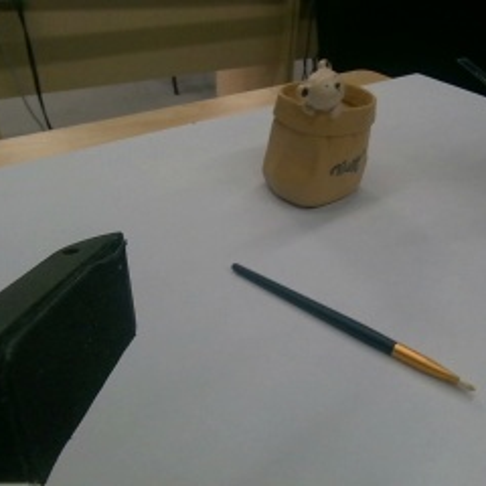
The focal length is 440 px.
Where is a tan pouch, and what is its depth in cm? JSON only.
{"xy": [316, 150], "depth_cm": 31.4}
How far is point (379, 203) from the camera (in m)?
0.359
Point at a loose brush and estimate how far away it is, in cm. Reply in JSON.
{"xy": [345, 327], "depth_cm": 24.3}
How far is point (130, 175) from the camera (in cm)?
35.7
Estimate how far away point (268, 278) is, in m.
0.275
